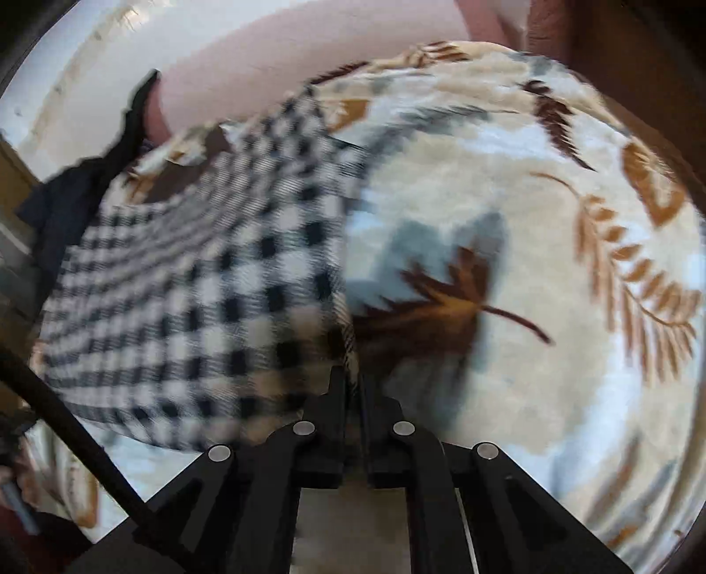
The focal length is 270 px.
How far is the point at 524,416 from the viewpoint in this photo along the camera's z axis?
10.6 cm

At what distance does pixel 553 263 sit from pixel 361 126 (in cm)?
22.4

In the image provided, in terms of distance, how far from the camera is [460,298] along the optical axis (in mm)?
141

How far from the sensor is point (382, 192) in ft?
0.622

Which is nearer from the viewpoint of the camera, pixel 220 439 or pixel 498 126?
pixel 220 439

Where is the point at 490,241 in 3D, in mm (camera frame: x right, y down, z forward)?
(85, -37, 147)

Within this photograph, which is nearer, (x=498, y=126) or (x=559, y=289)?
(x=559, y=289)

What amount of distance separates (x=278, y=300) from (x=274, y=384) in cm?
4.5

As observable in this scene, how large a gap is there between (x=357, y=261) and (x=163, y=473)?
0.191m

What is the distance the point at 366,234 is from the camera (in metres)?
0.177

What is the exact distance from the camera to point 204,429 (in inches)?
4.95

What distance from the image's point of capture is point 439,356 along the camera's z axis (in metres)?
0.133

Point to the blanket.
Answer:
(530,265)

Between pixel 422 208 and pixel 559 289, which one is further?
pixel 422 208

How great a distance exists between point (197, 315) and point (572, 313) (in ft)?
0.744

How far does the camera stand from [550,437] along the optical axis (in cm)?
9.6

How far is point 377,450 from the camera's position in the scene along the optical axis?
0.238 feet

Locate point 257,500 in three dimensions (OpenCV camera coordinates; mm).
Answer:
(-21, 46, 49)
